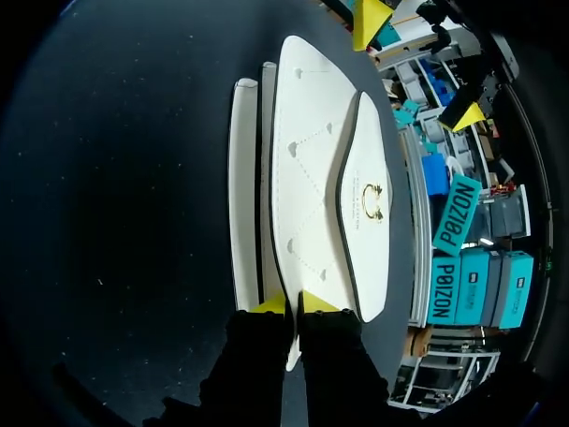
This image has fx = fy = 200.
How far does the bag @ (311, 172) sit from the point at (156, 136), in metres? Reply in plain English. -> Straight-line distance, the point at (156, 136) to the bag @ (311, 172): 0.094 m.
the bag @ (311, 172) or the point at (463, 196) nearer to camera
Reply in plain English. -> Comparing the bag @ (311, 172) with the point at (463, 196), the nearer to the camera is the bag @ (311, 172).
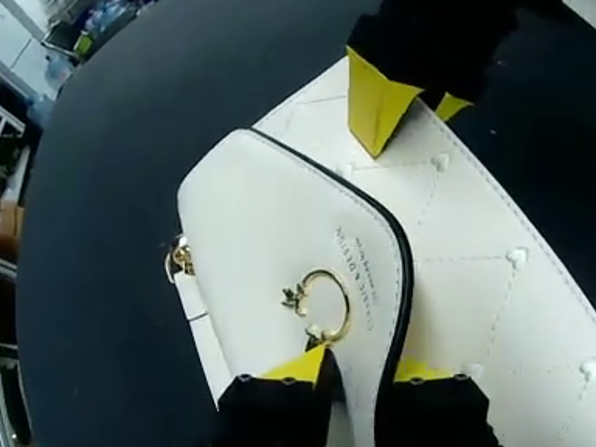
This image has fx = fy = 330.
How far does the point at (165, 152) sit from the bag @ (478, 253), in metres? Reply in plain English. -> Straight-line distance, the bag @ (478, 253) to the point at (165, 152): 0.238 m.
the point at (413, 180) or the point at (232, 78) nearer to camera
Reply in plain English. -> Comparing the point at (413, 180) with the point at (232, 78), the nearer to the camera is the point at (413, 180).
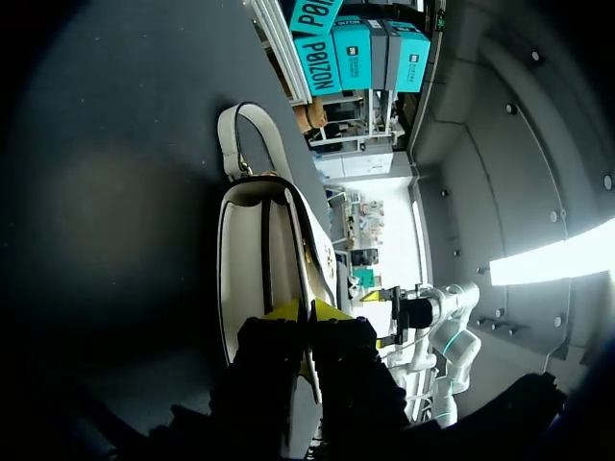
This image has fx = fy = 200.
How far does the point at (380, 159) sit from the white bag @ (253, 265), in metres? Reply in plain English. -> Straight-line distance, the white bag @ (253, 265) to the point at (380, 159): 4.994 m.
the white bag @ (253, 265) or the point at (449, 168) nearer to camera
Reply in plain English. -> Comparing the white bag @ (253, 265) with the point at (449, 168), the nearer to the camera is the white bag @ (253, 265).
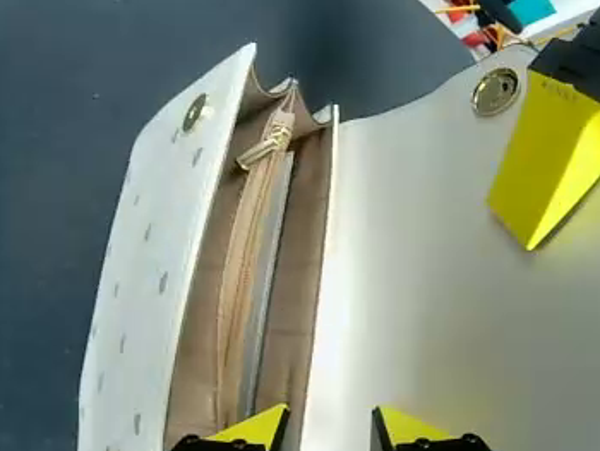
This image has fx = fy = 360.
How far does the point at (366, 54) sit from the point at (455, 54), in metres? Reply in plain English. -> Straight-line distance, the point at (455, 54) to the point at (366, 54): 0.265 m.
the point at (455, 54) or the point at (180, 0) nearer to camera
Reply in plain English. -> Comparing the point at (455, 54) with the point at (180, 0), the nearer to the camera is the point at (180, 0).
